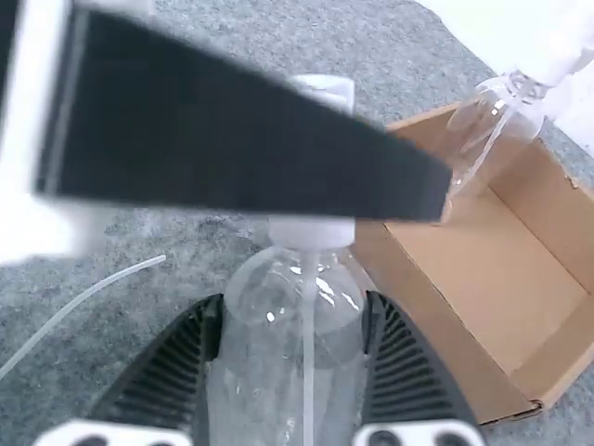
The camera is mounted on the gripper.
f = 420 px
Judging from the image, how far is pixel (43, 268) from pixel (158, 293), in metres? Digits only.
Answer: 0.052
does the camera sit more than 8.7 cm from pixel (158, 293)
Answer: yep
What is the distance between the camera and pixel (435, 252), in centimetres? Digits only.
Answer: 26.5
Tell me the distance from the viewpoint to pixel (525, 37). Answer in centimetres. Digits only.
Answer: 40.5
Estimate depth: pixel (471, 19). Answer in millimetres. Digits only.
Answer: 433
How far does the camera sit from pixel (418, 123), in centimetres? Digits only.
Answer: 26.2
